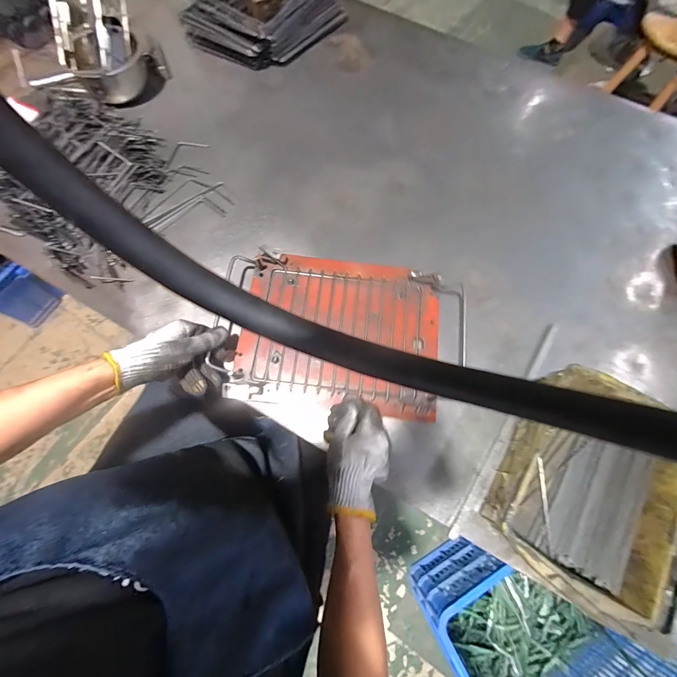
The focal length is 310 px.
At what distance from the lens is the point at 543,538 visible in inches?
16.01

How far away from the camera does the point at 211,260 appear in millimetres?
531

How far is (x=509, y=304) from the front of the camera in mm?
516

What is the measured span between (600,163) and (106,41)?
972mm

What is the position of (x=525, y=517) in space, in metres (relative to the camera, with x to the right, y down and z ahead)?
(0.249, 0.238, 0.416)

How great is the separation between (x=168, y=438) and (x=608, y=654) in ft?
4.079

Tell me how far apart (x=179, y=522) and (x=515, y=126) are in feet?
2.751

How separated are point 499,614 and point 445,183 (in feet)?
3.701

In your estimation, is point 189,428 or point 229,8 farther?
point 229,8

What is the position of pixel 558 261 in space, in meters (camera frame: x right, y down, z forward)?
(0.381, -0.132, 0.541)

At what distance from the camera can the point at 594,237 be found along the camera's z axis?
1.838 ft

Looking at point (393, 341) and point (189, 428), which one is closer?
point (393, 341)

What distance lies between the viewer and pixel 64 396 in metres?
0.340

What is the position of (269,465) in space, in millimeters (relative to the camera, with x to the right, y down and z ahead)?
(-121, 223, 550)

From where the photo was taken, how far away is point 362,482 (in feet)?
1.213

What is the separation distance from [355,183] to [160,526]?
57.0 cm

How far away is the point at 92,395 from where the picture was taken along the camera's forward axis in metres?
0.358

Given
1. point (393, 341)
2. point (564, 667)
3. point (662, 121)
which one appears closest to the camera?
point (393, 341)

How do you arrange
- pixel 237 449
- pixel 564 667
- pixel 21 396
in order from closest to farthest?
pixel 21 396
pixel 237 449
pixel 564 667

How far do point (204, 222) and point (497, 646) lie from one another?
4.199 ft

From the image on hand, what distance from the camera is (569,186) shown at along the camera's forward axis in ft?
1.911

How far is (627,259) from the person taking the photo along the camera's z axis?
552 millimetres

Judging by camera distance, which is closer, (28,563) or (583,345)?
(28,563)
